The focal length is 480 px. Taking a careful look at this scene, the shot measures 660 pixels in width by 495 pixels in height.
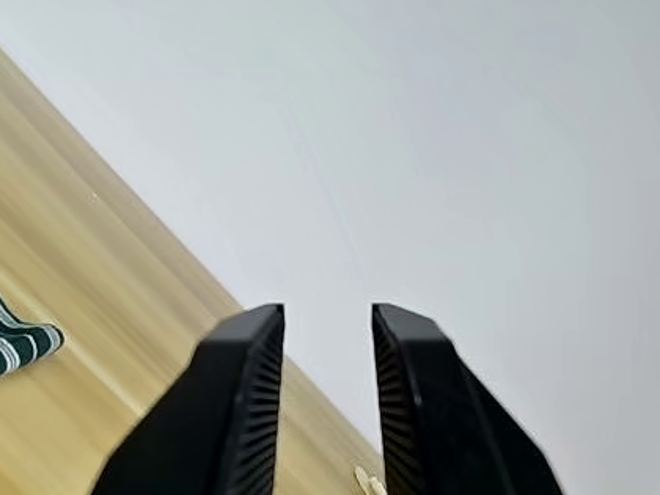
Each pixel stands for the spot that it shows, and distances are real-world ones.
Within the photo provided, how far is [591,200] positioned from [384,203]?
11.39 inches

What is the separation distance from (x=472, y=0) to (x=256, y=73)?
11.39 inches

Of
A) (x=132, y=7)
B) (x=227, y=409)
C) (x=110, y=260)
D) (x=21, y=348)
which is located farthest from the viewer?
(x=132, y=7)

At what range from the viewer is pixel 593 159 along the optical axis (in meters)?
0.708

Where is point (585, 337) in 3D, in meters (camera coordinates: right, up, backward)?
(0.379, -0.136, -0.751)

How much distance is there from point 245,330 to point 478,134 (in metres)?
0.667

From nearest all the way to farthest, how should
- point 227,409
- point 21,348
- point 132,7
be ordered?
point 227,409 → point 21,348 → point 132,7

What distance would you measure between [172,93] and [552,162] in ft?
1.724

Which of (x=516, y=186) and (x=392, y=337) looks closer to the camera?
(x=392, y=337)

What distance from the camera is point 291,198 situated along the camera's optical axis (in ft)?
2.208

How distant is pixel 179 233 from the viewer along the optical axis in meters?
0.662

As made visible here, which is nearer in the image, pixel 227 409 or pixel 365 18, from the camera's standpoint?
pixel 227 409

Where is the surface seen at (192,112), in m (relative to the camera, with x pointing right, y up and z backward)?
(-0.185, 0.181, -0.640)

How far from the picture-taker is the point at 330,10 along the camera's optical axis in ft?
2.100

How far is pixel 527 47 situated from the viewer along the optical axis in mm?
675

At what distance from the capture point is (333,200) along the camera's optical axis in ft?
2.231

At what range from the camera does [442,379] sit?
0.068 m

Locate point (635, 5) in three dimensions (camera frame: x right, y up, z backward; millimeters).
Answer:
(390, 309, -678)

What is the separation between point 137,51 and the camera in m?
0.618

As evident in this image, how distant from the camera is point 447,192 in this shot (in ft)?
2.279

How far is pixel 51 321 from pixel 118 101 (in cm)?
42.3

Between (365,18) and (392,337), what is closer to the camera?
(392,337)

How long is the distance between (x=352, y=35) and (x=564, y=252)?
1.391ft
